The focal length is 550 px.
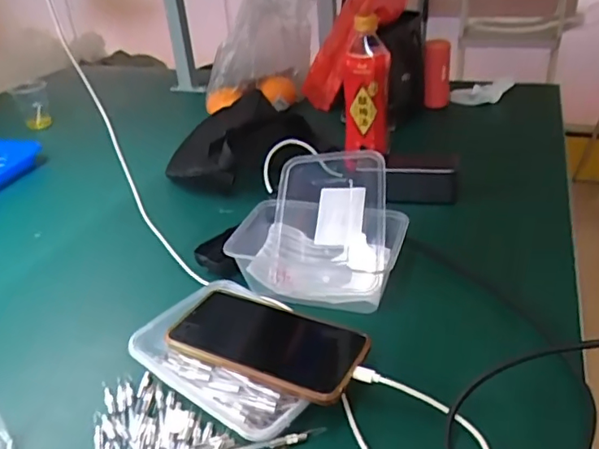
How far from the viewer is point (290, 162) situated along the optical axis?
65.4 cm

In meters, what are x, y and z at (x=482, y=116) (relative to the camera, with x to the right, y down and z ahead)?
(0.363, -0.214, 1.082)

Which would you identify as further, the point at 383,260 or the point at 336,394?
the point at 383,260

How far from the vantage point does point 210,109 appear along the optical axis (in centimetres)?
107.7

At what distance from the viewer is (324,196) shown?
62.5 centimetres

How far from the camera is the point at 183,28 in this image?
1.208 m

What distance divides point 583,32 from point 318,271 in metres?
1.994

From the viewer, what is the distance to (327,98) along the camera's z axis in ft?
3.660

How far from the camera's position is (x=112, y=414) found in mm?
456

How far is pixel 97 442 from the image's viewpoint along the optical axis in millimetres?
435

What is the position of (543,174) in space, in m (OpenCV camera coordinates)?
(0.357, -0.074, 0.793)

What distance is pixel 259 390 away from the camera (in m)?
0.434

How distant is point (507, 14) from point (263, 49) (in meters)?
1.833

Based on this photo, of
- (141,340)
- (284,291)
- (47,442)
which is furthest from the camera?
(284,291)

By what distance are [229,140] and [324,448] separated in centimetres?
46.4

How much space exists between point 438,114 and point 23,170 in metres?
0.763

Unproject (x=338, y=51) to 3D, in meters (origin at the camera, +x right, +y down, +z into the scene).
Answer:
(0.078, -0.342, 1.093)

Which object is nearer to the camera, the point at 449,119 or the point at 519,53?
the point at 449,119

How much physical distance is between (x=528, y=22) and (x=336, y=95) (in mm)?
1915

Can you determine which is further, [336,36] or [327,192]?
[336,36]

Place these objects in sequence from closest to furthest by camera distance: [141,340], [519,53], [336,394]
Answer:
[336,394]
[141,340]
[519,53]

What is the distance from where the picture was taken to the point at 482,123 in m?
1.085

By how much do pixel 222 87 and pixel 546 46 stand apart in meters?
1.712
